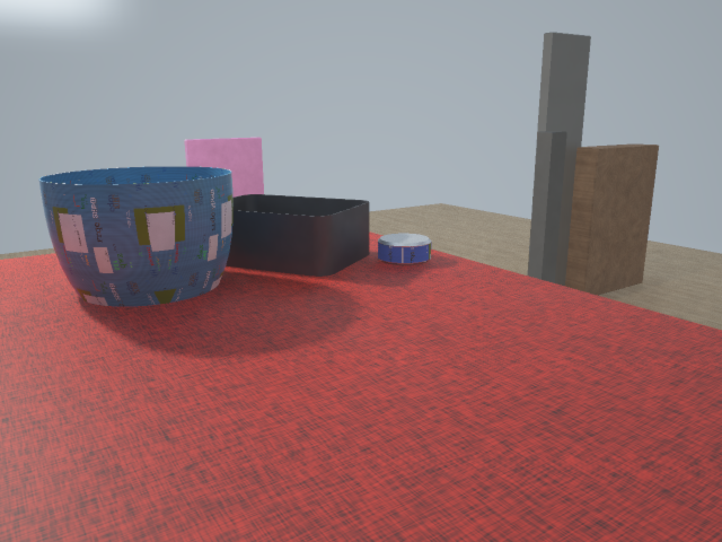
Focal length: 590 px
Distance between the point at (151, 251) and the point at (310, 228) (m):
0.228
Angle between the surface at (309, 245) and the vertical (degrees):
0
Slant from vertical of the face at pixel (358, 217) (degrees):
0
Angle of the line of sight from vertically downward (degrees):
75
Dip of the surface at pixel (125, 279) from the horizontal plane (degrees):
73
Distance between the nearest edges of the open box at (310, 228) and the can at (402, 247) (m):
0.021
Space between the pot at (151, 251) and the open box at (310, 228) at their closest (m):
0.012
